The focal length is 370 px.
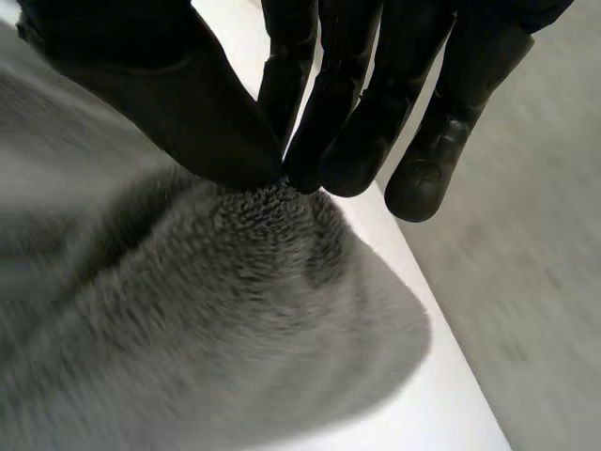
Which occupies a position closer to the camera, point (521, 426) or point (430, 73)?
point (521, 426)

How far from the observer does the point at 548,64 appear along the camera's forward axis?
57.2 centimetres

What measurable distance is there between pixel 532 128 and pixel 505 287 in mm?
252

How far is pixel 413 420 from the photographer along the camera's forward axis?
36.2 centimetres

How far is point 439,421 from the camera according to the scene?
402 mm

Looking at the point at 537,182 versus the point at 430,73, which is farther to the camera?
the point at 430,73

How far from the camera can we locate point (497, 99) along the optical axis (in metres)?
0.61

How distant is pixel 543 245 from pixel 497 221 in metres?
0.07

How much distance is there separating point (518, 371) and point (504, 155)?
33.3cm

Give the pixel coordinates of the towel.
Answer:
[215,320]

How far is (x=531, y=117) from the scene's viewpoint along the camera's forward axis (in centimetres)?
57.8

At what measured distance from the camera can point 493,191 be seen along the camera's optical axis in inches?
23.52

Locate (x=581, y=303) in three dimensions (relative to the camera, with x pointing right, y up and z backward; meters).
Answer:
(0.395, -0.113, -0.509)

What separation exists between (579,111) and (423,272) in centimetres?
33.6

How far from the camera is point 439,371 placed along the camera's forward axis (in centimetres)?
47.5

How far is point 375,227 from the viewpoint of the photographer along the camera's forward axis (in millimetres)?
581

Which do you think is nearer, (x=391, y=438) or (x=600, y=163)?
(x=391, y=438)

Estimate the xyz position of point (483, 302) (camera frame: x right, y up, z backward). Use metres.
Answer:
(0.296, -0.127, -0.585)
